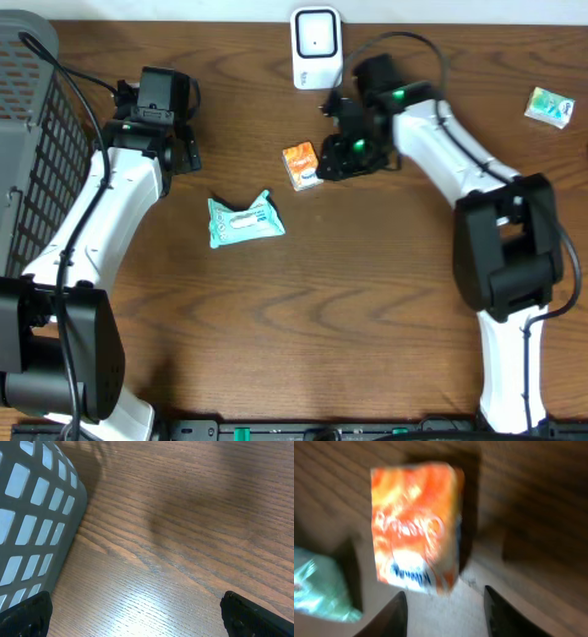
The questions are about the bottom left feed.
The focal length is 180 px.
gap fingertips the basket @ 8,522: 9.9 centimeters
